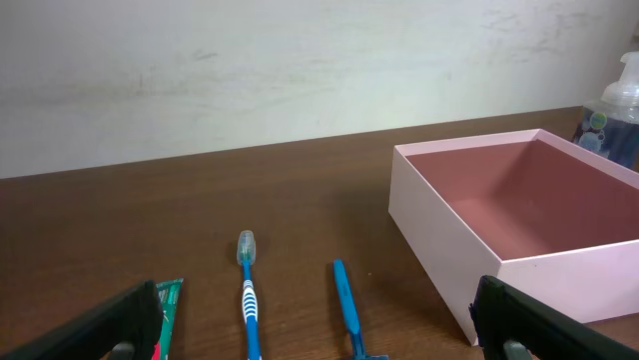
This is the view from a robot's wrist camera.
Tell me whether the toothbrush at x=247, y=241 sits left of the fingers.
yes
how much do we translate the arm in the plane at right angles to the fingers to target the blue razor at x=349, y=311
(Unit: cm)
2.6 cm to the right and 15.5 cm down in the tool frame.
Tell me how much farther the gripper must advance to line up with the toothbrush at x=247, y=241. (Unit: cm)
Roughly 21.8 cm ahead of the tips.
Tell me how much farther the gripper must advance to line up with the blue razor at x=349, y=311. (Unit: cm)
13.3 cm or so.
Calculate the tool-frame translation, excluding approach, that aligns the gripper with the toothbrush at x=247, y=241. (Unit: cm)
Aligning the claw with the toothbrush at x=247, y=241 in the tool frame takes 8.0 cm to the left and 14.3 cm down.
